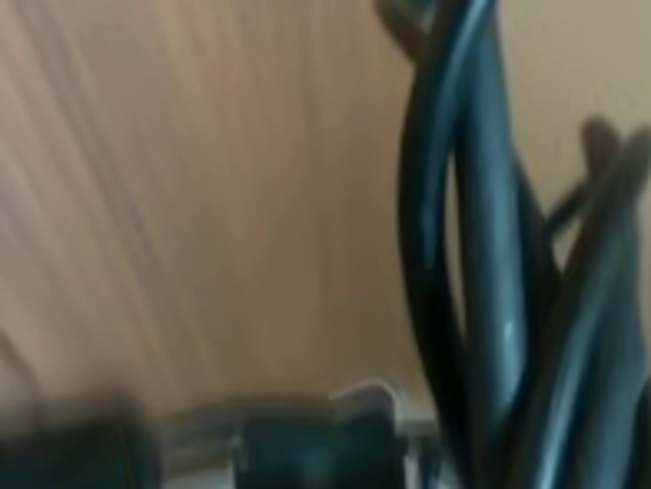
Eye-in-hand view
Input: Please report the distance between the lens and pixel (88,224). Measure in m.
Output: 0.487 m
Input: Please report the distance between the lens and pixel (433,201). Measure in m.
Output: 0.087 m
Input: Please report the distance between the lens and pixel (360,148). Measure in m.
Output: 0.664 m
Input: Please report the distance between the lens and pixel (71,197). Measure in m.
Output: 0.470 m
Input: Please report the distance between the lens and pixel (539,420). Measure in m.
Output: 0.077 m
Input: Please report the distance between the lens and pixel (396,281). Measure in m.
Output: 0.818 m
